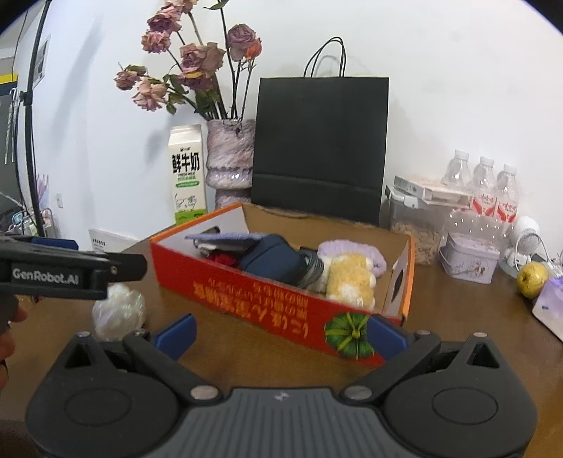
Out of the spot at [153, 360] and the spot at [279, 348], which is closer in? Answer: the spot at [153, 360]
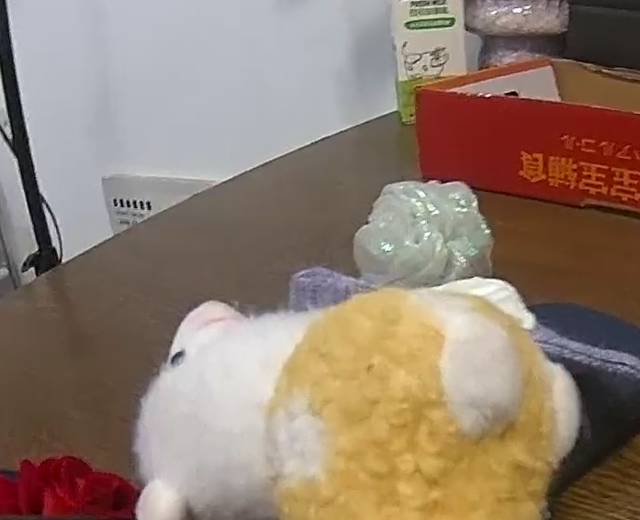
Out of the spot at [169, 450] and the spot at [50, 0], which is closer in? Answer: the spot at [169, 450]
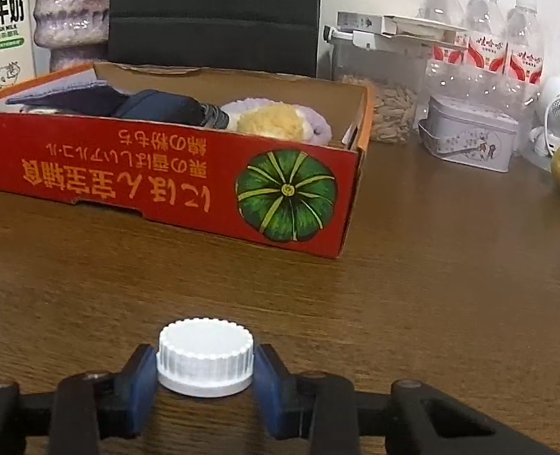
Out of the spot at [533, 277] and the spot at [82, 13], which is closer in? Answer: the spot at [533, 277]
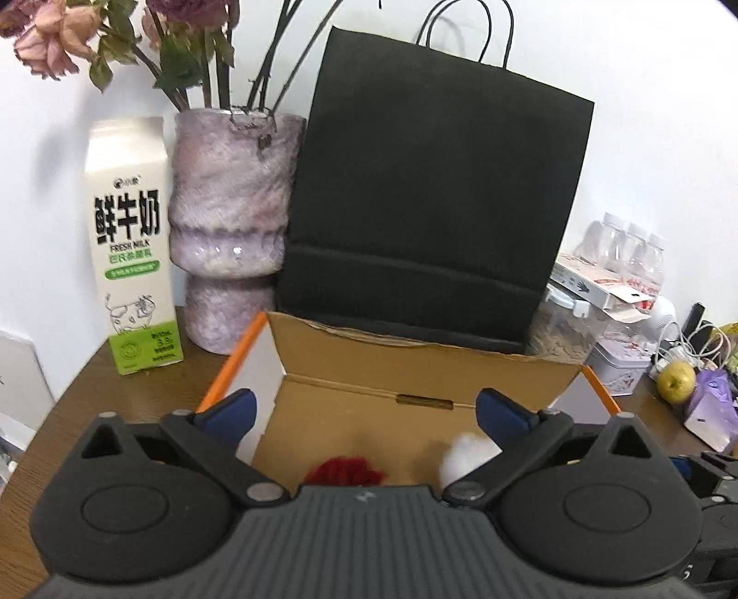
Out of the spot at [125, 202] and the spot at [229, 297], which is closer in? Answer: the spot at [125, 202]
